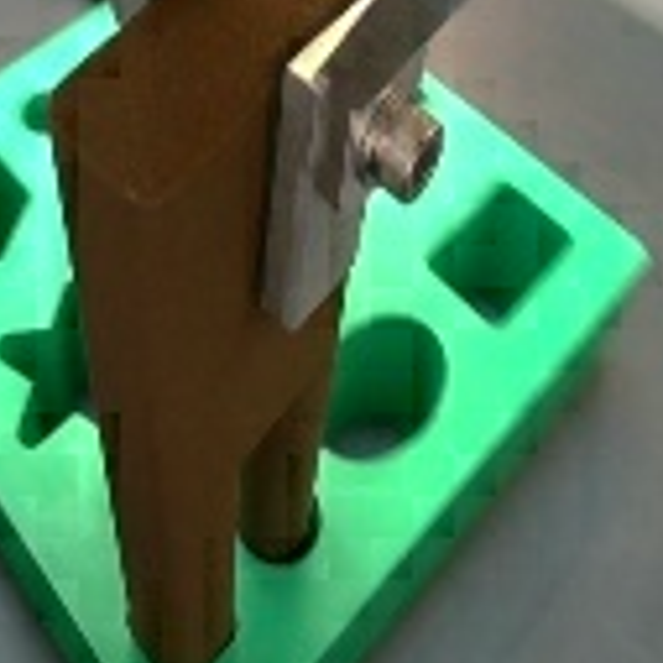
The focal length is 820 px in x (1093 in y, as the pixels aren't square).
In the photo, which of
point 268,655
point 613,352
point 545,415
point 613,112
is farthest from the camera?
point 613,112

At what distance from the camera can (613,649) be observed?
0.304 metres

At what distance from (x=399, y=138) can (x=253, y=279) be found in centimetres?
4.0

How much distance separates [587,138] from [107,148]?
367 mm

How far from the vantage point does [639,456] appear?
13.69 inches

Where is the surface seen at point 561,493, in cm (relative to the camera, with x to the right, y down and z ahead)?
(8.7, 4.7, 33.4)

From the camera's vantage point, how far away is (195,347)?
0.142 metres

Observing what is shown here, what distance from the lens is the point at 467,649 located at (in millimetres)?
296

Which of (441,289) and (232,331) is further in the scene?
(441,289)

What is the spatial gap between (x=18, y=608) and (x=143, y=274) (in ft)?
0.636

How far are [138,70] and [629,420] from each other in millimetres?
283

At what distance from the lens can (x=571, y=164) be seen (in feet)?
1.411

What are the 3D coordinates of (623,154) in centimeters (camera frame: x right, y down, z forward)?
(14.3, -6.6, 43.8)

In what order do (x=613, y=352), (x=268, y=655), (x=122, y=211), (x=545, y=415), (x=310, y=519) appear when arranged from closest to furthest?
1. (x=122, y=211)
2. (x=268, y=655)
3. (x=310, y=519)
4. (x=545, y=415)
5. (x=613, y=352)

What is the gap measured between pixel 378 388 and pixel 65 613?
0.453 feet

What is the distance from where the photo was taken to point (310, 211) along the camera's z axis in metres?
0.137

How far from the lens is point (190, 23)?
125 mm

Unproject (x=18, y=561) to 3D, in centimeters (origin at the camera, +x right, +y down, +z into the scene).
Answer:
(-10.3, 5.7, 25.5)

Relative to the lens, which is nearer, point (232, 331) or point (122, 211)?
point (122, 211)

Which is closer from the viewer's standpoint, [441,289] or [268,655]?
[268,655]

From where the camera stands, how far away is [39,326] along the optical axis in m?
0.277

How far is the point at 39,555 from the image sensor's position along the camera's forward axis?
0.235 meters

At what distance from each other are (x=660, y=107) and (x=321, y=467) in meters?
0.285
